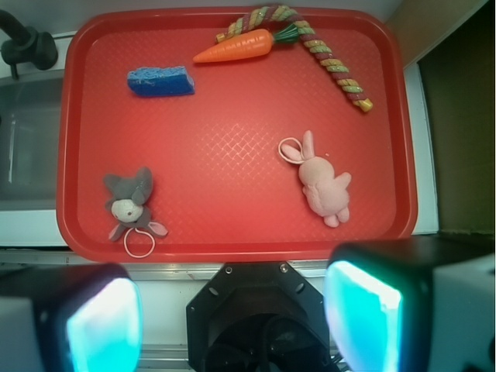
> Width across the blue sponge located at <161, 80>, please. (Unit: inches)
1.3 inches.
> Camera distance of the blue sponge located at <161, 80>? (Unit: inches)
11.0 inches.
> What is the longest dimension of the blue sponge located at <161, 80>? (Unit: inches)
2.9 inches.
